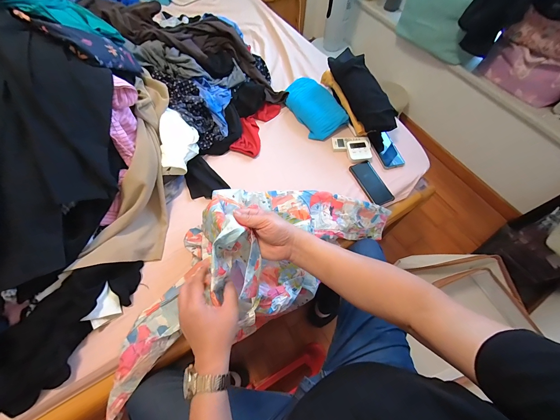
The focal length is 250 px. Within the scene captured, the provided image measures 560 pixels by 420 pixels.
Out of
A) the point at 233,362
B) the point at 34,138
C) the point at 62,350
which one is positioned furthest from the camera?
the point at 233,362

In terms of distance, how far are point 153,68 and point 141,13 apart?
20.2 centimetres

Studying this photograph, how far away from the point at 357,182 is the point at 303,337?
69.3 centimetres

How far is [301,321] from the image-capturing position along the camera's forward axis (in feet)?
3.48

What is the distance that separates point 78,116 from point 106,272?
14.06 inches

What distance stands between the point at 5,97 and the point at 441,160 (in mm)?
1793

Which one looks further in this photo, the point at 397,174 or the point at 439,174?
the point at 439,174

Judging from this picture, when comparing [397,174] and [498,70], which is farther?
[498,70]

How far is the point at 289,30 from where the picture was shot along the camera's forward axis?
1214mm

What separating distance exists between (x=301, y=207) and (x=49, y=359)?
0.64 meters

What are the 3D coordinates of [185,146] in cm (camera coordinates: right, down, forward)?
(-28.2, -18.7, 74.2)

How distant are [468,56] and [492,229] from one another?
2.818 ft

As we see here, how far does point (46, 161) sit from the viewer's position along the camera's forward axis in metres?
0.49

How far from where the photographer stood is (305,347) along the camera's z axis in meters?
1.04

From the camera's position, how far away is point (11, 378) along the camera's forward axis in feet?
1.67

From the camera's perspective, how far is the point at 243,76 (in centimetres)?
91.6

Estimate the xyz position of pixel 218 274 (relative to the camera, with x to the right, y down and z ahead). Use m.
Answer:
(-0.103, 0.109, 0.419)

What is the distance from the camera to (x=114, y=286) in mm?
607

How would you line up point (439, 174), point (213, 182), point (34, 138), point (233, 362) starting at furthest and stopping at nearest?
point (439, 174) → point (233, 362) → point (213, 182) → point (34, 138)

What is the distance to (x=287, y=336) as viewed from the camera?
1054mm

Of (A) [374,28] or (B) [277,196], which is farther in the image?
(A) [374,28]

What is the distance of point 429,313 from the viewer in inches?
13.62

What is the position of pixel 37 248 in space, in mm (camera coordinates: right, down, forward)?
(-485, 76, 499)
